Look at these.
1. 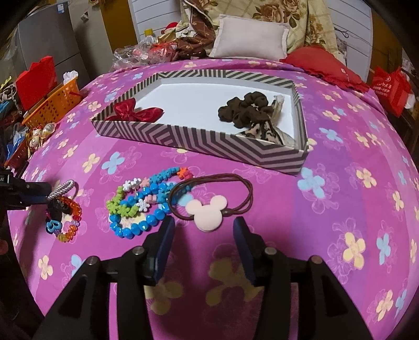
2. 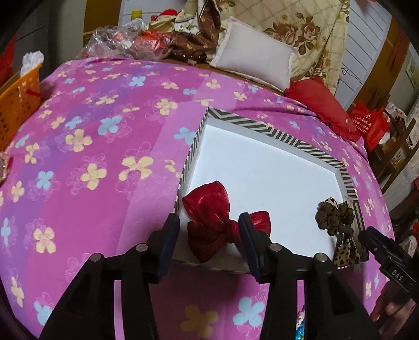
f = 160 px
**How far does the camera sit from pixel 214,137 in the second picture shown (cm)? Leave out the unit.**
25.4

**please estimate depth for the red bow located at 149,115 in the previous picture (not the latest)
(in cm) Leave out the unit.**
23.9

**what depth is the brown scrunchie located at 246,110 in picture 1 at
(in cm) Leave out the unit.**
18.1

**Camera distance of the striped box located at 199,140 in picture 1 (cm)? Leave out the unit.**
16.7

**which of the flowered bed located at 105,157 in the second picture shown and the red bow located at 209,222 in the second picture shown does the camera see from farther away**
flowered bed

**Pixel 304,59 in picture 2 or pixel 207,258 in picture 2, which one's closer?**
pixel 207,258 in picture 2

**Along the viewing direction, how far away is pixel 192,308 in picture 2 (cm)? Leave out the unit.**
11.4

